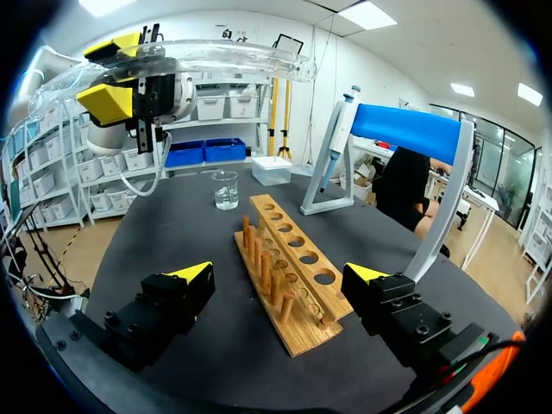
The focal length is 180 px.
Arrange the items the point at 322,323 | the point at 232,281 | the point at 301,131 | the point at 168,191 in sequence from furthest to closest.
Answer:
the point at 301,131
the point at 168,191
the point at 232,281
the point at 322,323

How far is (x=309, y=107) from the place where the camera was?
94.71 inches

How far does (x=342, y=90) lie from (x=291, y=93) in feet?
3.208

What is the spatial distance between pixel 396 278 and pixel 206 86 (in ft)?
7.013

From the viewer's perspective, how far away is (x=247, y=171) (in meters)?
0.720

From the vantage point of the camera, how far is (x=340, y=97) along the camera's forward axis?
2.525 metres

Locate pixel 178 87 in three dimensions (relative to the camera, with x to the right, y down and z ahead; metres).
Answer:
(-0.136, -0.153, 0.180)

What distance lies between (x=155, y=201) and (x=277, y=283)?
471 millimetres

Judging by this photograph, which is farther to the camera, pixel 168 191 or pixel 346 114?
pixel 168 191

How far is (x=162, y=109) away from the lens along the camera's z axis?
13.8 cm

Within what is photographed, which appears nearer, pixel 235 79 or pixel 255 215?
pixel 255 215

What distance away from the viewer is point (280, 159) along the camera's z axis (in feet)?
2.047

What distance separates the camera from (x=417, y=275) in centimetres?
18.7

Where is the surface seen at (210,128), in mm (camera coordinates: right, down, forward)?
(-860, -924, 2038)

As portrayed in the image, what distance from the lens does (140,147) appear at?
0.442 feet

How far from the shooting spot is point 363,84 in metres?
2.560

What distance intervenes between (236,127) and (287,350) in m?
2.364
